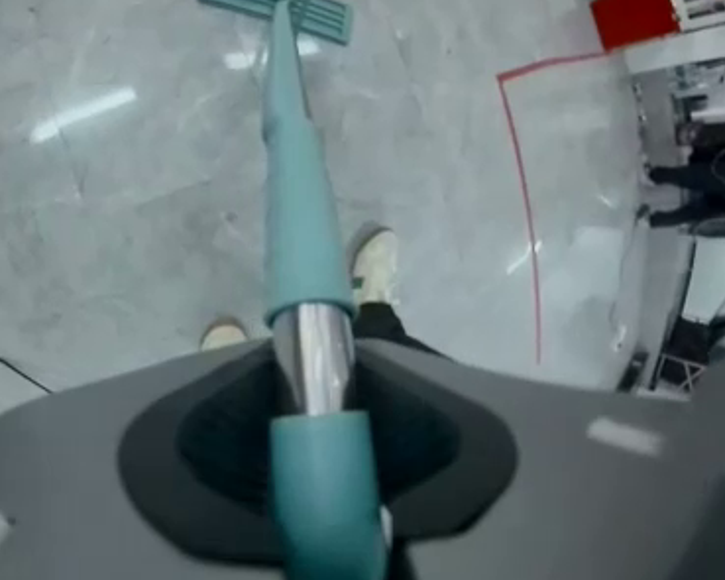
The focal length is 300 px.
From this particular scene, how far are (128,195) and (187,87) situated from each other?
230 millimetres

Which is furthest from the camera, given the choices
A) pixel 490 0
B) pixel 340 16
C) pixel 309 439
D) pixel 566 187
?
pixel 566 187

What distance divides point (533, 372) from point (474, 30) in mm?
1415

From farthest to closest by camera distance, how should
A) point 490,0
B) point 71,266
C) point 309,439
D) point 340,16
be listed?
point 490,0, point 340,16, point 71,266, point 309,439

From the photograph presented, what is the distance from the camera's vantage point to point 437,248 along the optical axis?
805mm

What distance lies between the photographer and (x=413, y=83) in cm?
62.3

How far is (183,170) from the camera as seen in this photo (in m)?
0.432

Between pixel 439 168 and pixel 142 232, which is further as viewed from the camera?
pixel 439 168

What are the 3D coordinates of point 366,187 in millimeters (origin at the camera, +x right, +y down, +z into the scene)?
(14, -225, 637)

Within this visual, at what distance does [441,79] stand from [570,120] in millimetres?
870

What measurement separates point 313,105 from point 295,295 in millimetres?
563

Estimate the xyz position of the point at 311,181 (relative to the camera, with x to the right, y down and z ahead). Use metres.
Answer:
(-0.020, -0.044, 0.115)

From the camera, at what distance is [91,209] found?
369 millimetres

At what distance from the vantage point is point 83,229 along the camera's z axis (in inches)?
14.66

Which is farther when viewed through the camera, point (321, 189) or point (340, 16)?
point (340, 16)

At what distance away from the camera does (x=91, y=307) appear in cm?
42.2

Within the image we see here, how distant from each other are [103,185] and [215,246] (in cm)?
23.8

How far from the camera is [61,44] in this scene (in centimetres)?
22.5

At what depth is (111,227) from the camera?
1.305ft

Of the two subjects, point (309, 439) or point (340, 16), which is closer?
point (309, 439)

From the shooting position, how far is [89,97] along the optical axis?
29.6 centimetres

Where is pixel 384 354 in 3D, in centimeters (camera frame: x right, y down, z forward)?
(0.7, 2.2, 10.3)

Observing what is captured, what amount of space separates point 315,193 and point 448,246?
765 millimetres
